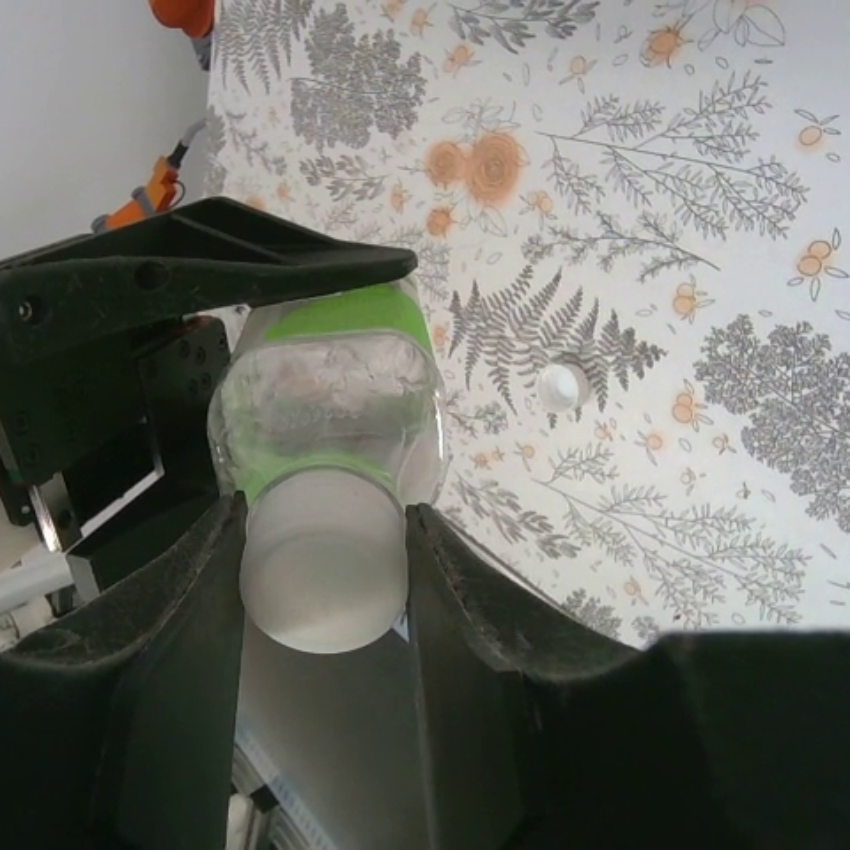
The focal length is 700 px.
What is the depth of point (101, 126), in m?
0.705
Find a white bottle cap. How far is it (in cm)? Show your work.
Position in the image: (564, 385)
Opposite edges: (537, 387), (588, 387)
Size in pixels = 588 − 537 = 51 px
Actual size ≈ 3.1 cm
Distance = focal length × actual size / size in pixels = 700 × 3.1 / 51 = 42.5 cm
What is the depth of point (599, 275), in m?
0.409
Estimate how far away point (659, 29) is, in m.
0.358
